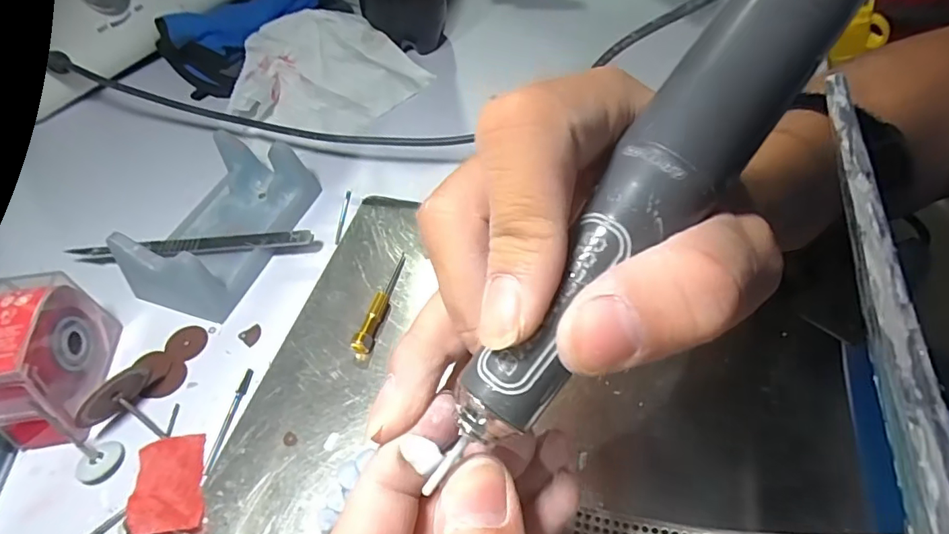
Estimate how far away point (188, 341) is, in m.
0.267
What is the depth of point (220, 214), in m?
0.279
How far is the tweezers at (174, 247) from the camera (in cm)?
29.4
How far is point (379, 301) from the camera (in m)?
0.269
